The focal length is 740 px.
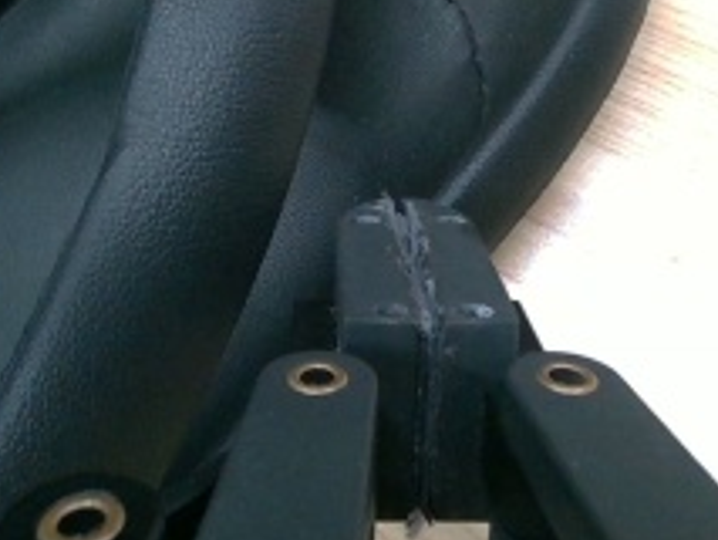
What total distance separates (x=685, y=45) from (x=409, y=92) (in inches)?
2.12

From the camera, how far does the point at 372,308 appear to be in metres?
0.082

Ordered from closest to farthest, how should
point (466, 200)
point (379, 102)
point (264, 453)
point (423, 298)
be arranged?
point (264, 453) < point (423, 298) < point (466, 200) < point (379, 102)

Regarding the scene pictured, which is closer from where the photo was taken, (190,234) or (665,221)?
(190,234)

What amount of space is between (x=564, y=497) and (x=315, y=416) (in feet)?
0.073

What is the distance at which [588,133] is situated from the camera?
133mm

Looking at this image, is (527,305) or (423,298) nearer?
(423,298)

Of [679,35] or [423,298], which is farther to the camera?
[679,35]

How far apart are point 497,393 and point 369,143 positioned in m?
0.070

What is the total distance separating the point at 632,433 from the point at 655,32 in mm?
103

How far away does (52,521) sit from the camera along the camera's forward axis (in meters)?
0.057

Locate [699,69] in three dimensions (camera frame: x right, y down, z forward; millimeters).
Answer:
(64, -38, 137)

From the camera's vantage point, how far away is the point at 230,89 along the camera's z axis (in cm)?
8.1

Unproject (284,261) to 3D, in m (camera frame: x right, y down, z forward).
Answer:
(-0.012, -0.002, 0.120)

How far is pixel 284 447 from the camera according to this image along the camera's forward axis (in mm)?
63

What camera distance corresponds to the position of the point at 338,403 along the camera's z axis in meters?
0.069

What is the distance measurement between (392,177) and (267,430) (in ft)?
0.241

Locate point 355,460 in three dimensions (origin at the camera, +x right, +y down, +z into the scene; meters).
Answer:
(0.000, 0.016, 0.062)

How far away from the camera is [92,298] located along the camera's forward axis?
0.076 meters

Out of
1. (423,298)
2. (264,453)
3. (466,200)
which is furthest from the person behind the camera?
(466,200)

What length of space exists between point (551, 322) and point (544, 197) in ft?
0.071

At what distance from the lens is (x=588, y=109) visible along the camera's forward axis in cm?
12.7

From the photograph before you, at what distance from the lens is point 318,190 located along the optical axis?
12.8 centimetres
